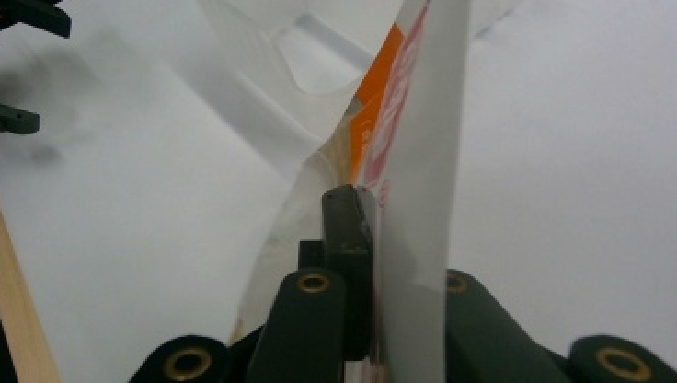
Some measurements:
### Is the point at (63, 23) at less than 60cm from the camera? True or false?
True.

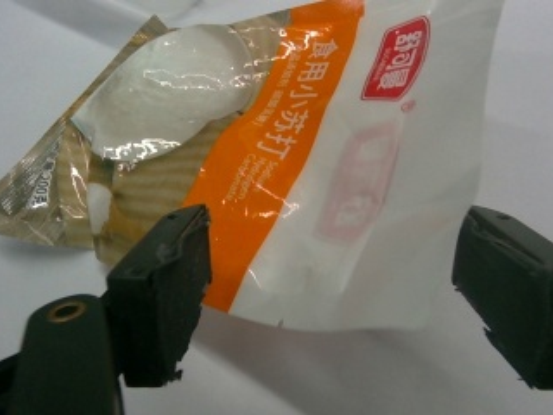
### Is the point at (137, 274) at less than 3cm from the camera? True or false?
False.

